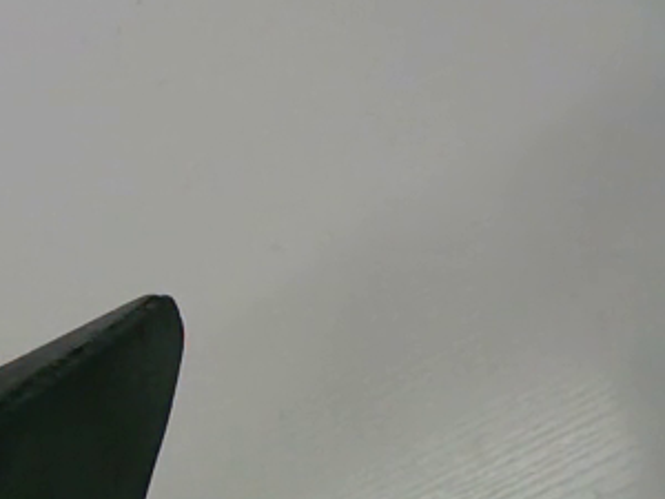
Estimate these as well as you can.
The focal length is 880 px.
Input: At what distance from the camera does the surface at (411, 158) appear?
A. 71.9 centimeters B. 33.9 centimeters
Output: B
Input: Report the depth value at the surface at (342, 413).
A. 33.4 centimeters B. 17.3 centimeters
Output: A
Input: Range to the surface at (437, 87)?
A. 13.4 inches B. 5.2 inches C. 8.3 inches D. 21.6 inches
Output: A
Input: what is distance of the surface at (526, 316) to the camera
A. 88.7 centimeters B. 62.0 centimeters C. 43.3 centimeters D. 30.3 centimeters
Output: D
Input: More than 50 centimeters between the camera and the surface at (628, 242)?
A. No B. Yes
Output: A
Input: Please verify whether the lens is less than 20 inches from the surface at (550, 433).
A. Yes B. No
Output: A
